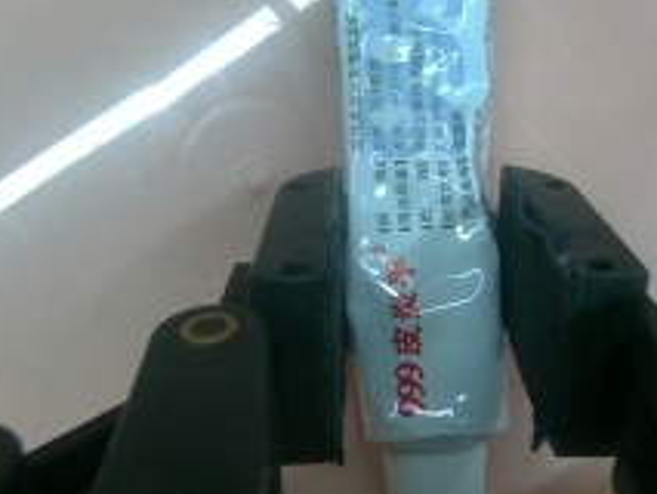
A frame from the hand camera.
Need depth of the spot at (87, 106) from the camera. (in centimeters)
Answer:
11.6 cm
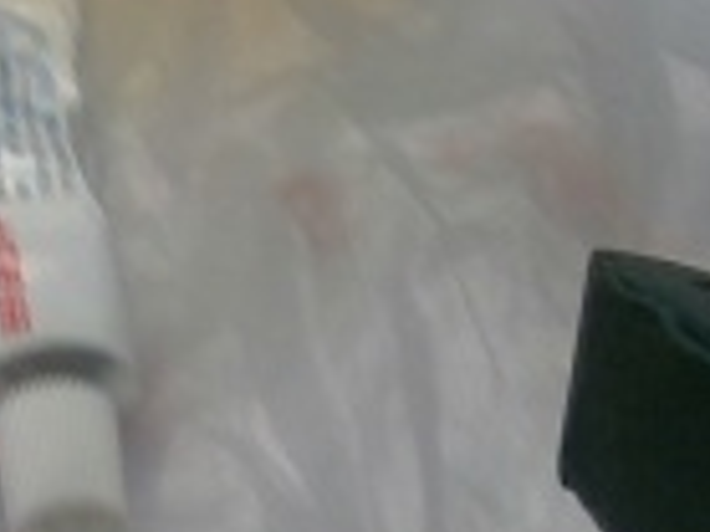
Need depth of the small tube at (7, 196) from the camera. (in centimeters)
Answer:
14.3 cm
